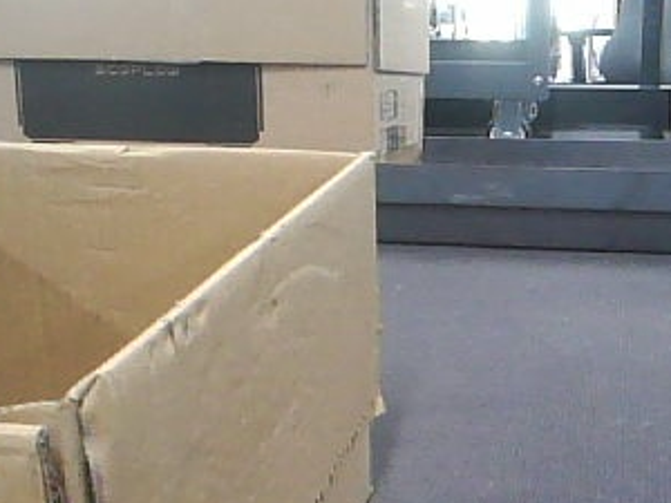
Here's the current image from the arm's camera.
**So how far away from us is the open carton at <14, 269> in this picture, in cm? Tell me briefly.**
Roughly 64.6 cm from the viewpoint.

**Along the viewing direction, how far away is the surface at <441, 318>, in cm? Answer in a sentence.**
The camera is 86.7 cm from the surface at <441, 318>.

**Estimate the distance that separates the surface at <441, 318> and the open carton at <14, 269>. Give it in cm. Tell me briefly.**
Looks like 34.6 cm.

**Between the surface at <204, 412> and the surface at <267, 173>, which is nearer the lens? Tell me briefly.**
The surface at <204, 412>, by the look of it.

**How far does the surface at <515, 407> sit from the surface at <542, 229>, in cm? Tell me briefly.**
Approximately 30.5 cm.

**camera to the surface at <515, 407> distance pls
Give it in cm. Tell me briefly.**
About 70.9 cm from the camera.

